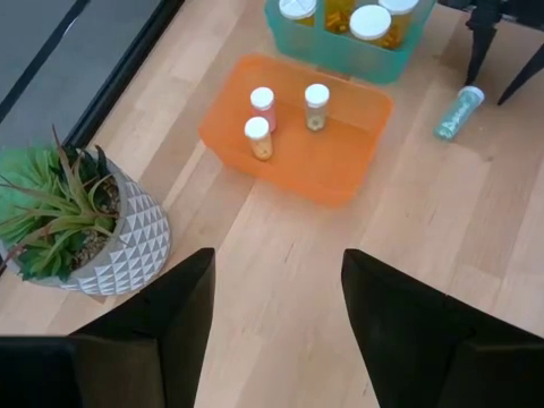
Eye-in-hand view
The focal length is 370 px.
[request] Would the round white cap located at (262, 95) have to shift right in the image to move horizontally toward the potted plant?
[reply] no
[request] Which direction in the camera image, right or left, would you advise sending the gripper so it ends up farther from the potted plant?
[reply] right
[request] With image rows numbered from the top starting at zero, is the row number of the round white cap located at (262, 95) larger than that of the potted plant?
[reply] no
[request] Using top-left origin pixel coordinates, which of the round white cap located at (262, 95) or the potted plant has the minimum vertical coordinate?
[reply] the round white cap
